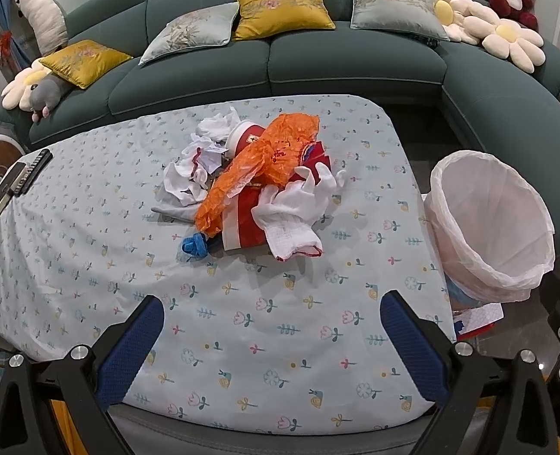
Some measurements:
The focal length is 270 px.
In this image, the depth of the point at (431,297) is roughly 270 millimeters.
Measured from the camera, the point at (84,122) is 905 millimeters away.
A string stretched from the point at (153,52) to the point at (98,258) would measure 992 millimeters.
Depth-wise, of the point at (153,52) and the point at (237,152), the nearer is the point at (237,152).
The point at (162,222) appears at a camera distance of 374 millimeters.
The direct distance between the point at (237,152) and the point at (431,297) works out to 343 millimeters.
